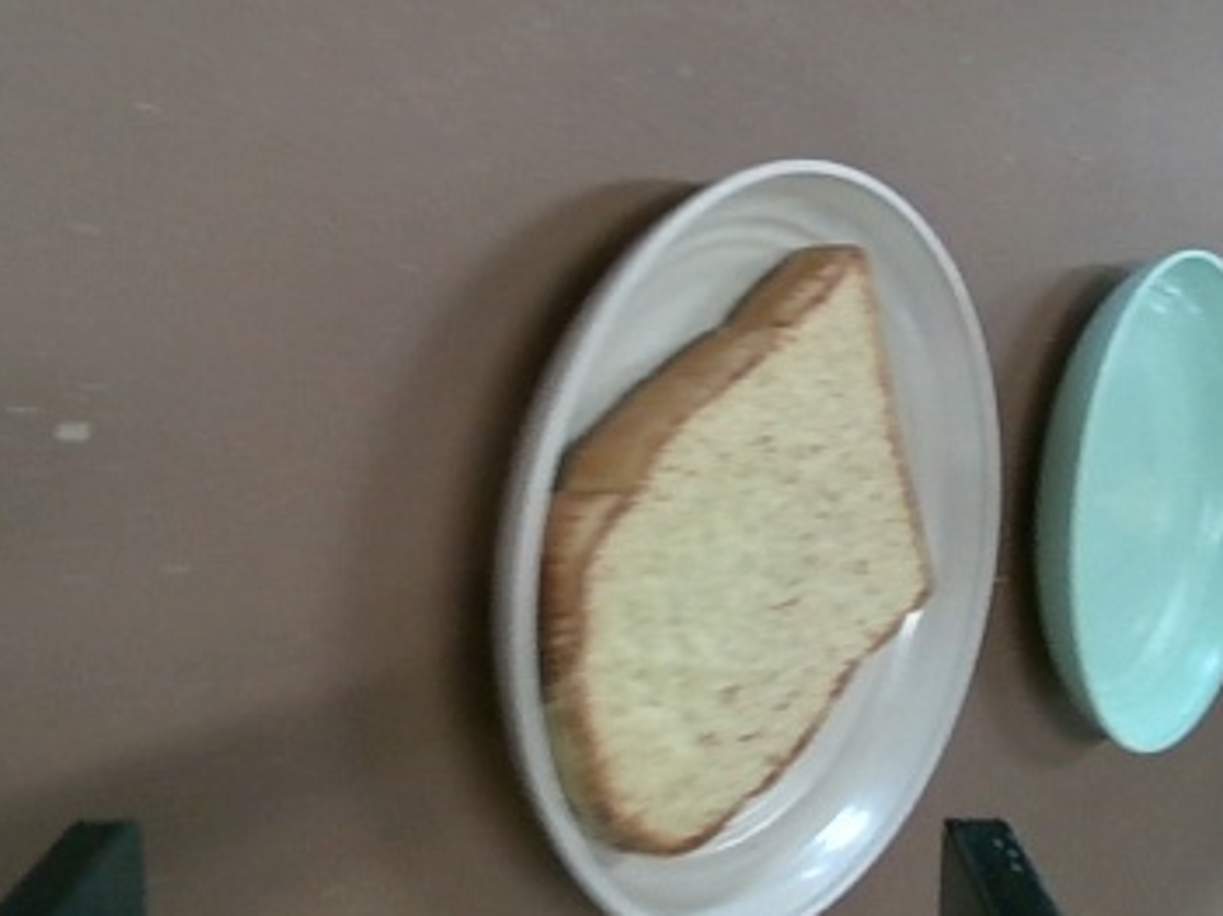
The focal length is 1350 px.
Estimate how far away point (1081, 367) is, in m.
0.484
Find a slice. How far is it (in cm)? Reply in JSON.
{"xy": [733, 548], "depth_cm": 33.7}
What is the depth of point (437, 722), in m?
0.290
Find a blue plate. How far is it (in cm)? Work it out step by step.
Position in the image: (1158, 444)
Edges: (1132, 750), (1173, 257)
Apparent size = √((1173 − 1132)² + (750 − 257)²) = 495 px
Real size ≈ 19.3 cm
Depth = focal length × real size ÷ apparent size = 1350 × 19.3 ÷ 495 = 52.6 cm
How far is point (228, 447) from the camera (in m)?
0.249
